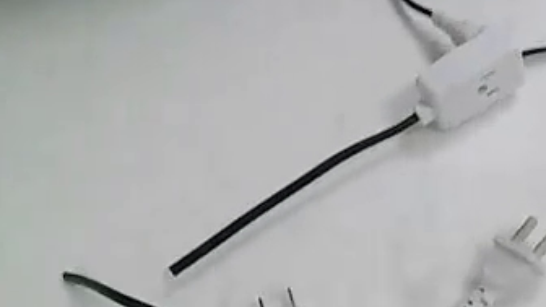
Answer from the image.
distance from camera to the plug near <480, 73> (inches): 12.1
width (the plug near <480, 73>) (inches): 1.1
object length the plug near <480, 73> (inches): 1.9
